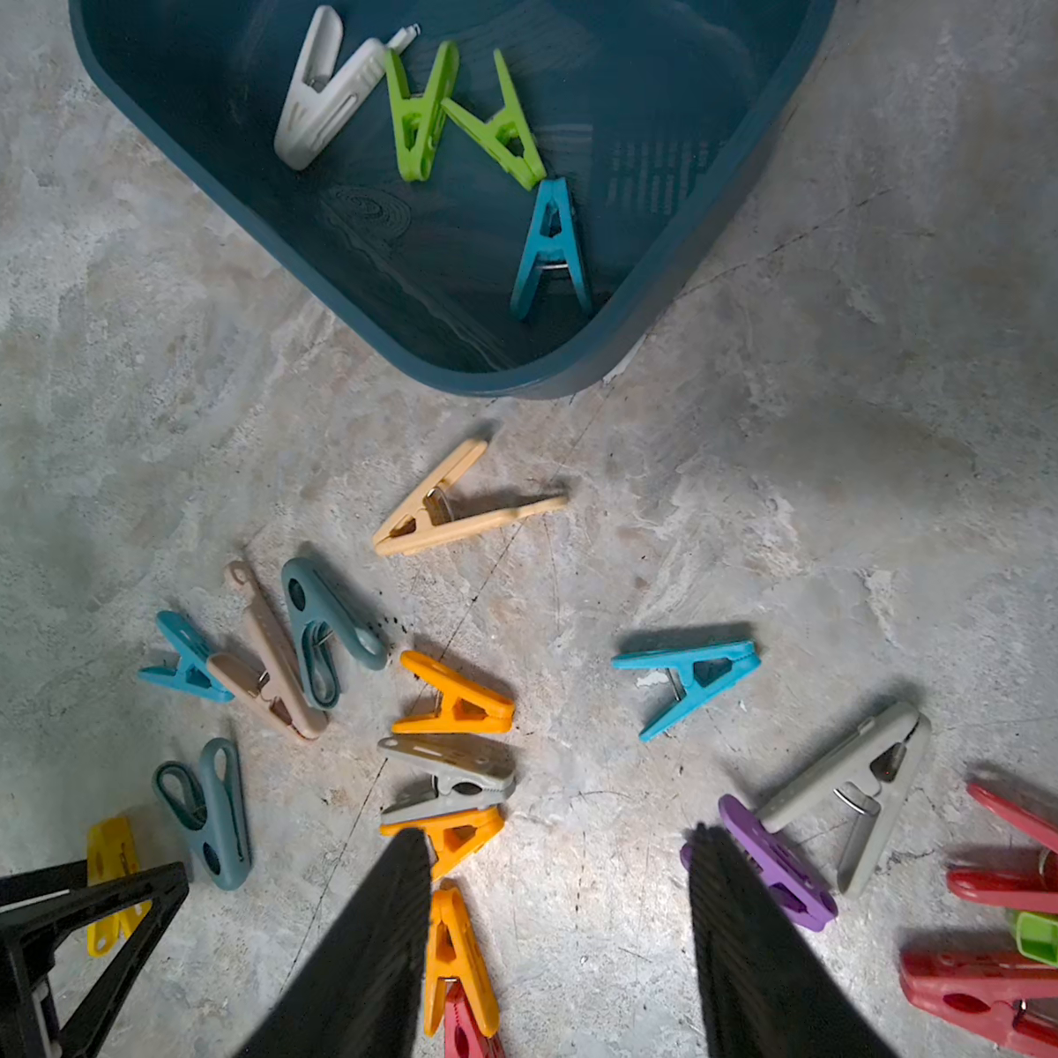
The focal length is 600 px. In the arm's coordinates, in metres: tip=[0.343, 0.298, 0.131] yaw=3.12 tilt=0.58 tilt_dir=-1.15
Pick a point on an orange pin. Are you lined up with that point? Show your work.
Orange pin: at (456, 953)
Where the gripper would land: (639, 695)
Gap right in the picture ≈ -0.069 m
Gap up in the picture ≈ -0.096 m
Picture right, in the arm's axes = (cos(yaw), sin(yaw)) = (cos(3.12), sin(3.12)) = (-1.000, 0.022)
Picture up, in the arm's axes = (-sin(yaw), cos(yaw)) = (-0.022, -1.000)
Move = gap right × picture right + gap up × picture up = -0.069 × (-1.000, 0.022) + (-0.096) × (-0.022, -1.000) = (0.071, 0.094) m
Goal = tip + move = (0.343, 0.298) + (0.071, 0.094) = (0.414, 0.392) m
Distance to move = √(0.071² + 0.094²) = 0.118 m
Lined up (within 0.02 m)? 0.118 ≥ 0.02, so no
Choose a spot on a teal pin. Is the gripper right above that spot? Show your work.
Teal pin: at (552, 246)
Where the gripper would land: (639, 695)
Gap right in the picture ≈ -0.028 m
Gap up in the picture ≈ 0.150 m
Picture right, in the arm's axes = (cos(yaw), sin(yaw)) = (cos(3.12), sin(3.12)) = (-1.000, 0.022)
Picture up, in the arm's axes = (-sin(yaw), cos(yaw)) = (-0.022, -1.000)
Move = gap right × picture right + gap up × picture up = -0.028 × (-1.000, 0.022) + 0.150 × (-0.022, -1.000) = (0.025, -0.151) m
Goal = tip + move = (0.343, 0.298) + (0.025, -0.151) = (0.368, 0.147) m
Distance to move = √(0.025² + (-0.151)²) = 0.153 m
Lined up (within 0.02 m)? 0.153 ≥ 0.02, so no
